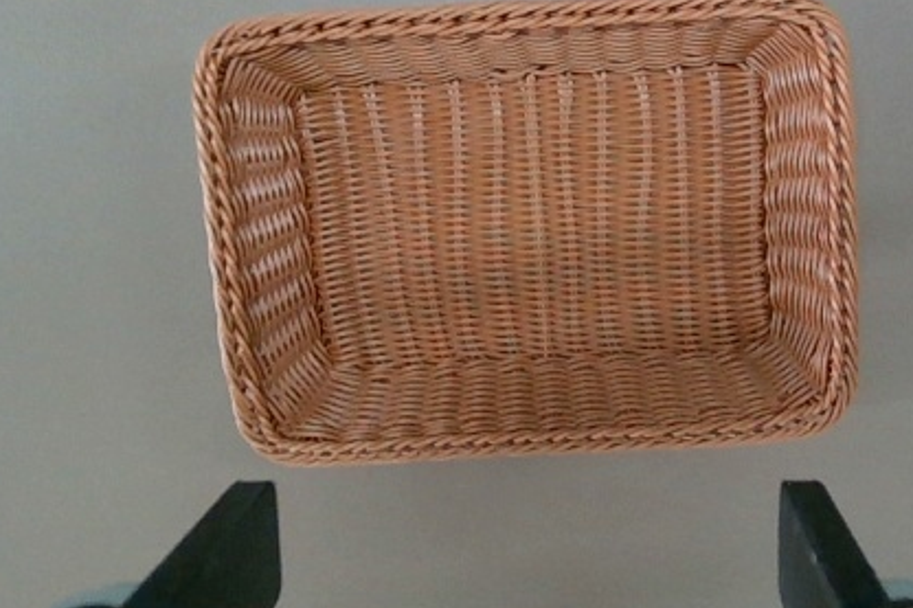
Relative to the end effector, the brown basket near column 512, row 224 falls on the left.
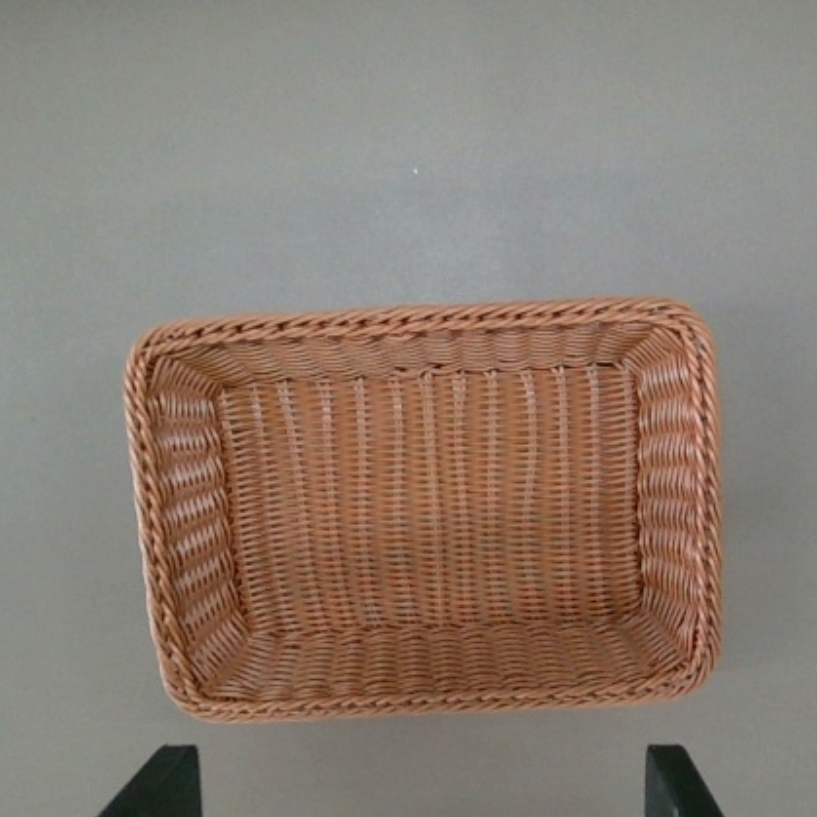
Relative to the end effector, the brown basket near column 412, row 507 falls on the left.
